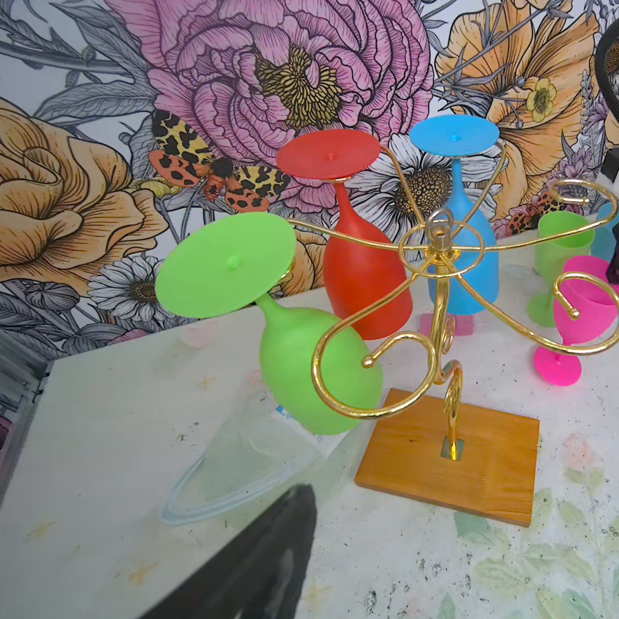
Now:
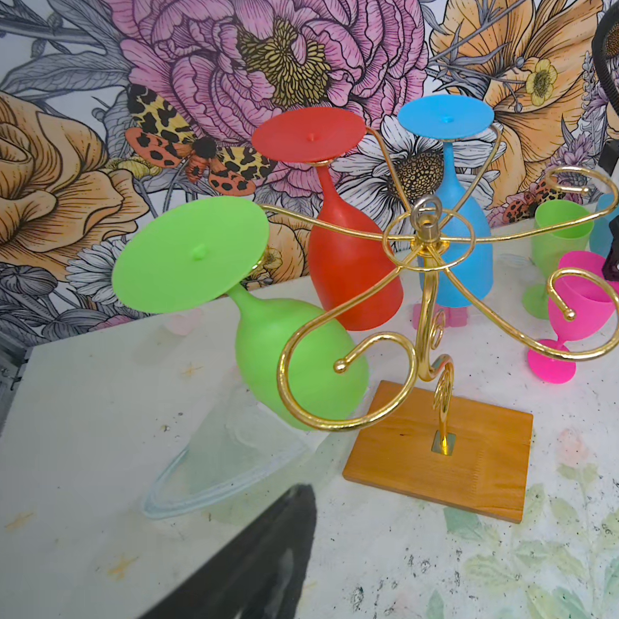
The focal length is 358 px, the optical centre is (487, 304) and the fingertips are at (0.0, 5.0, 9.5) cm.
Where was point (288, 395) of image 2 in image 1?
[322, 388]
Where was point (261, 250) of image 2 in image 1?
[289, 260]
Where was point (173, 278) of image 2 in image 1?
[210, 286]
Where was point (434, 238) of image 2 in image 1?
[446, 247]
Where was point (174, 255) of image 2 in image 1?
[210, 266]
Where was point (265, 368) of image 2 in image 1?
[288, 372]
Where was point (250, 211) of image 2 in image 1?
[279, 225]
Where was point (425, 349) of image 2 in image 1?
[438, 353]
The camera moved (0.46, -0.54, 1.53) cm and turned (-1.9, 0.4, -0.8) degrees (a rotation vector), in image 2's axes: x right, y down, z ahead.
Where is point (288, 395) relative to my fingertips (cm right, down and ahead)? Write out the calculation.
Same point in image 1: (322, 388)
Lens distortion: small
Corrected for the turn = (322, 388) rotated by (1.9, -0.4, 0.8) degrees = (319, 374)
Disparity in x = 319 - 288 = 31 px
Pixels from centre = 319 - 487 = -168 px
Depth = (focal length × move right - pixels from centre × move ahead) / disparity = (358 × 0.46 - (-168) × 1.53) / 31 = (164.68 - (-257.04)) / 31 = 421.72 / 31 = 13.6 cm
Right of the camera ≈ -7.5 cm
Down from the camera ≈ 3.3 cm
From the fingertips = (right, down, depth) - fingertips = (-7.5, 3.3, 13.6) - (0.0, 5.0, 9.5) = (-7.5, -1.7, 4.1) cm
Between the fingers? no
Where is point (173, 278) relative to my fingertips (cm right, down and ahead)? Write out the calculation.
Same point in image 1: (210, 286)
Lens distortion: small
Corrected for the turn = (210, 286) rotated by (1.9, -0.4, 0.8) degrees = (206, 270)
Disparity in x = 206 - 173 = 33 px
Pixels from centre = 206 - 487 = -281 px
Depth = (focal length × move right - pixels from centre × move ahead) / disparity = (358 × 0.46 - (-281) × 1.53) / 33 = (164.68 - (-429.93)) / 33 = 594.61 / 33 = 18.0 cm
Right of the camera = (x - centre x) × depth / focal length = (173 - 487) × 18.0 / 358 = -15.8 cm
Down from the camera = (y - centre y) × depth / focal length = (278 - 304) × 18.0 / 358 = -1.3 cm
From the fingertips = (right, down, depth) - fingertips = (-15.8, -1.3, 18.0) - (0.0, 5.0, 9.5) = (-15.8, -6.3, 8.5) cm
Between the fingers? no
